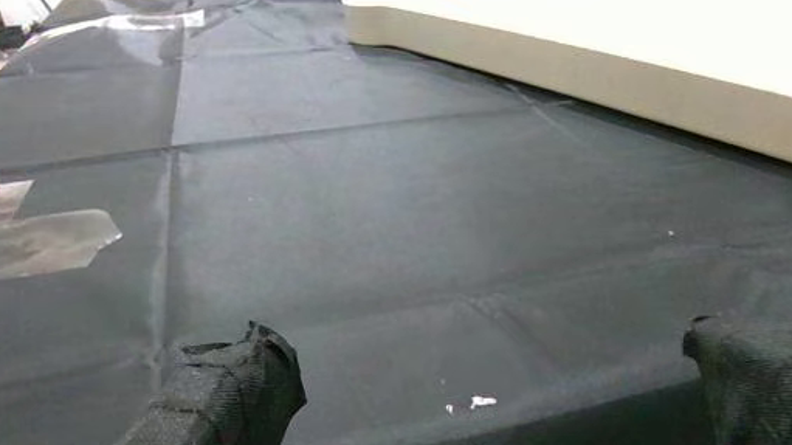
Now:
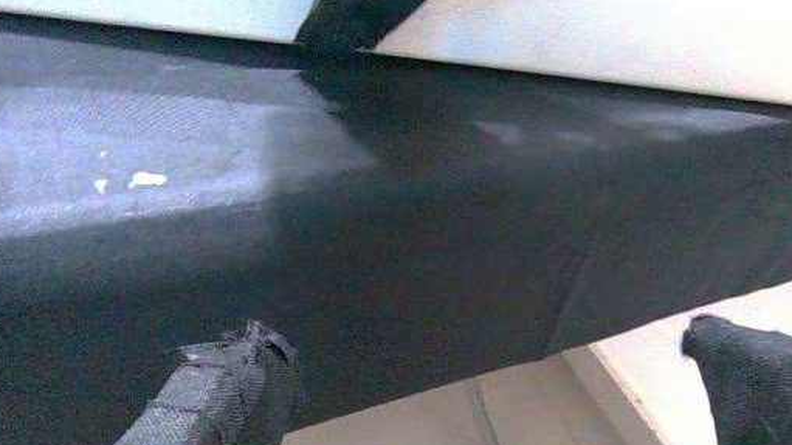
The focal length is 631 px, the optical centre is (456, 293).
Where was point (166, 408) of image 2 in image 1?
on the gripper
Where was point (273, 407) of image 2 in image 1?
on the gripper
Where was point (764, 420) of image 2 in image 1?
on the gripper
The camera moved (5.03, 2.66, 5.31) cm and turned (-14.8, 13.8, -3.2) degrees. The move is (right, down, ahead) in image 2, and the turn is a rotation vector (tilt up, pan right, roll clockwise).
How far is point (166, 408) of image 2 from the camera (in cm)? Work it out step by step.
In image 1: it moves with the camera, so can't triangulate
Depth ~ 7.2 cm
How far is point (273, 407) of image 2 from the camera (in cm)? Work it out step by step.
In image 1: it moves with the camera, so can't triangulate
Depth ~ 9.1 cm
